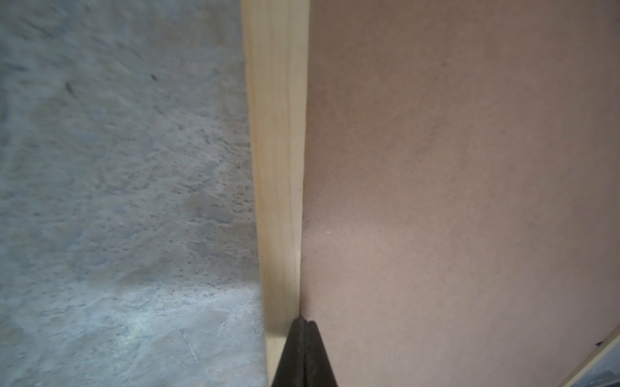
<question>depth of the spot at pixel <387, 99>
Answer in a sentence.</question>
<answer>From where the picture was taken, the spot at pixel <387, 99> is about 7.0 centimeters away.</answer>
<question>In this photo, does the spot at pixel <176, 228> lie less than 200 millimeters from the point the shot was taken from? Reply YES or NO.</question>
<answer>YES</answer>
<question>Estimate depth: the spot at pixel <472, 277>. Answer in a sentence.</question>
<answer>From the lens, the spot at pixel <472, 277> is about 12.4 centimeters away.</answer>
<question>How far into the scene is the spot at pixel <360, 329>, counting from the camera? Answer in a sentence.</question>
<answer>The spot at pixel <360, 329> sits 12.3 centimeters from the camera.</answer>
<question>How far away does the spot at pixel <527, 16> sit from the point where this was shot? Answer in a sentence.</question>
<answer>The spot at pixel <527, 16> has a depth from the camera of 6.8 centimeters.</answer>
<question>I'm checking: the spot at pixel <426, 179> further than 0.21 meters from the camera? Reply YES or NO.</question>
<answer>NO</answer>
